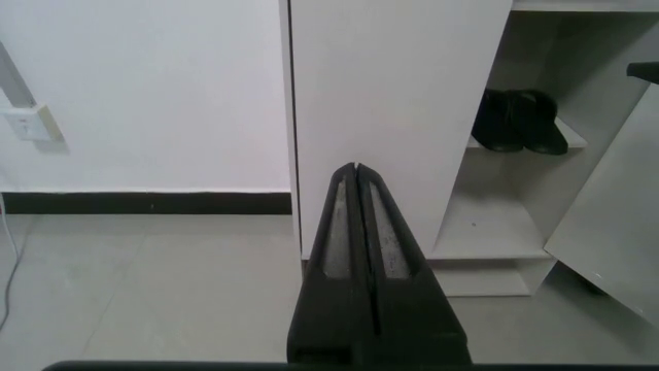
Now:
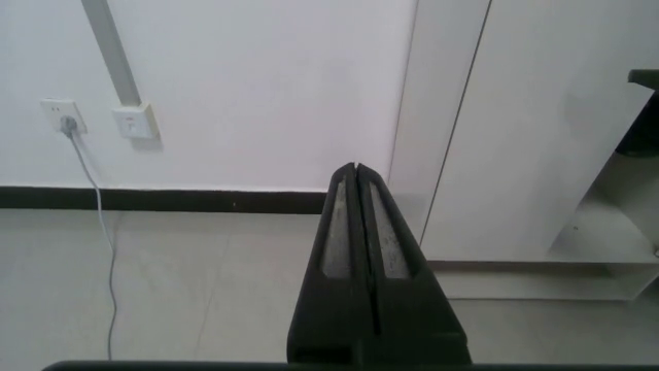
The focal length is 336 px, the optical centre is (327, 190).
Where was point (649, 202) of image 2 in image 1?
[541, 196]
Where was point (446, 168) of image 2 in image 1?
[296, 164]
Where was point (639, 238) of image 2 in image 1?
[536, 233]
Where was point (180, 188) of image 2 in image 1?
[91, 190]
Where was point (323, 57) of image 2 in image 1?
[207, 57]
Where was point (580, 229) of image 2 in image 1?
[480, 224]
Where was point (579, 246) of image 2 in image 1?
[473, 242]
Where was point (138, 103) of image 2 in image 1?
[32, 104]
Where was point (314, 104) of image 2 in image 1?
[207, 104]
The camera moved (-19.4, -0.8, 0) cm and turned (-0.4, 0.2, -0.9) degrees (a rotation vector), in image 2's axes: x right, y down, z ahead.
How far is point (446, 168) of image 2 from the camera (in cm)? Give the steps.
Same point in image 1: (296, 164)
Lens distortion: small
With the camera's turn undone = (296, 164) rotated by (0.4, -0.2, 0.9) degrees = (295, 161)
Shift in x = 295 − 446 = -151 px
Pixels from centre = 295 − 327 = -32 px
Depth = (focal length × move right − pixels from centre × move ahead) / shift = (336 × (-19.4) − (-32) × 0) / (-151) = (-6518.4 − 0) / (-151) = -6518.4 / (-151) = 43.2 cm
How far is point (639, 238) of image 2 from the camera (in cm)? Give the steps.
Same point in image 1: (536, 233)
Lens distortion: too large to triangulate
Depth by eye ≈ 59.2 cm
